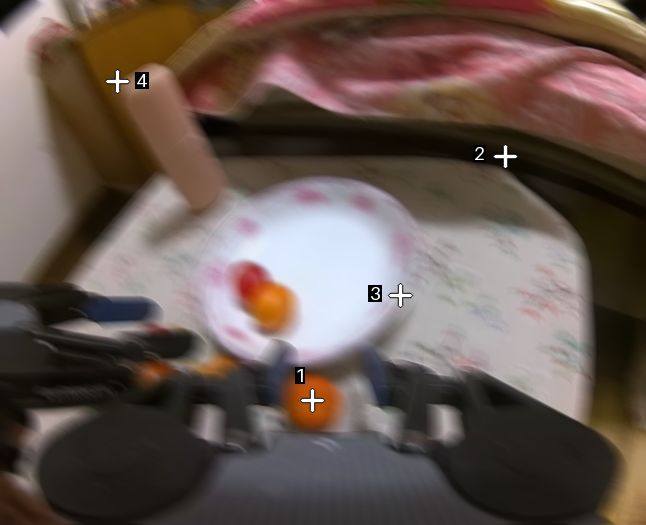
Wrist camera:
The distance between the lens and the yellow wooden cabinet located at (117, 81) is 0.467 metres.
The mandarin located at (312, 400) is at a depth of 0.173 metres.
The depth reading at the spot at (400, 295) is 0.195 metres.
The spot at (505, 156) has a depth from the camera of 0.221 metres.
